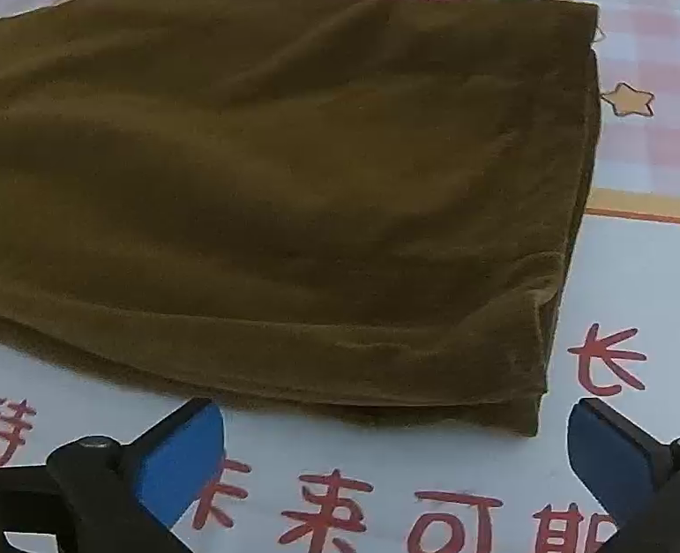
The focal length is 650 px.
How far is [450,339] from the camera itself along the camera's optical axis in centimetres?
18.7

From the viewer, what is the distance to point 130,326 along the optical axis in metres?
0.215

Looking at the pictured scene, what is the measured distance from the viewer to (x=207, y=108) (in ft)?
0.963

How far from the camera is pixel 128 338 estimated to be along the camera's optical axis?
8.40 inches

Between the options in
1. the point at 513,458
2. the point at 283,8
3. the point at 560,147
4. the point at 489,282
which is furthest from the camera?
the point at 283,8

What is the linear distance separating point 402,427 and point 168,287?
9.4cm

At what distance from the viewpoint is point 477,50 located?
0.260 metres

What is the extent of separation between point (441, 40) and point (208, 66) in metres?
0.114

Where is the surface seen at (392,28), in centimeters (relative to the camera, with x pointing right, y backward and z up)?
(2.3, -28.2, 11.2)

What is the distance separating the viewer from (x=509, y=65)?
25.2 centimetres

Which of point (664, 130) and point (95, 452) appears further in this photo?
point (664, 130)

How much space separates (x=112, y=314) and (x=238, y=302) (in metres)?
0.045

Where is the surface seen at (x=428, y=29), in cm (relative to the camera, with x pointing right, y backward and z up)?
(3.8, -27.3, 10.8)

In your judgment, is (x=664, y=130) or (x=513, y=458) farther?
(x=664, y=130)

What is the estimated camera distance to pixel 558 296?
0.664 feet

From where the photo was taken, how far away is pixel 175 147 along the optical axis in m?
0.258

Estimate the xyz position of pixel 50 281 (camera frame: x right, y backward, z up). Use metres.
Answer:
(-0.112, -0.237, -0.003)

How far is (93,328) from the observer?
21.8 centimetres

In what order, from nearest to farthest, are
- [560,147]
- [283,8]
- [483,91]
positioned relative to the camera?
[560,147] → [483,91] → [283,8]

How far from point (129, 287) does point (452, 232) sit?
0.115 meters

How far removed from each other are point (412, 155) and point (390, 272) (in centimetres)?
5.7

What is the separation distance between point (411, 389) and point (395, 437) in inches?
0.70

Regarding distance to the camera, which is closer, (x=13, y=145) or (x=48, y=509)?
(x=48, y=509)
